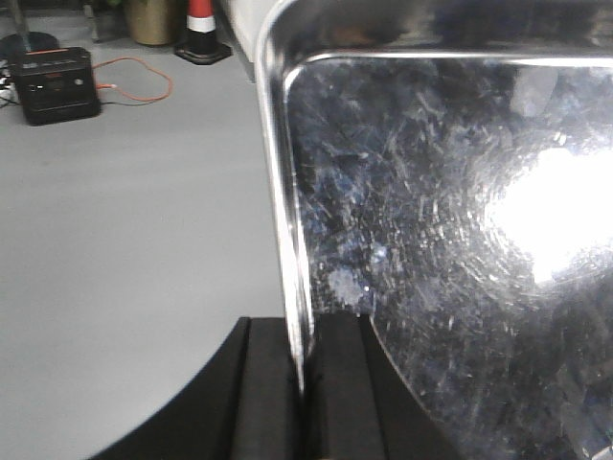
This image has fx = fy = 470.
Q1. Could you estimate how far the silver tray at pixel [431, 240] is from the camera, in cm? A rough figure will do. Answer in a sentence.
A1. Seen from the camera, the silver tray at pixel [431, 240] lies at a depth of 17 centimeters.

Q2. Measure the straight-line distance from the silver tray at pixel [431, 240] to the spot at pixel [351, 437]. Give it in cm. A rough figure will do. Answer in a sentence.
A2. The silver tray at pixel [431, 240] and the spot at pixel [351, 437] are 10 centimeters apart.

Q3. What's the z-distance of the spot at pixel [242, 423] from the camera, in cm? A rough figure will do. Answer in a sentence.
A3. The z-distance from the camera to the spot at pixel [242, 423] is 9 centimeters.

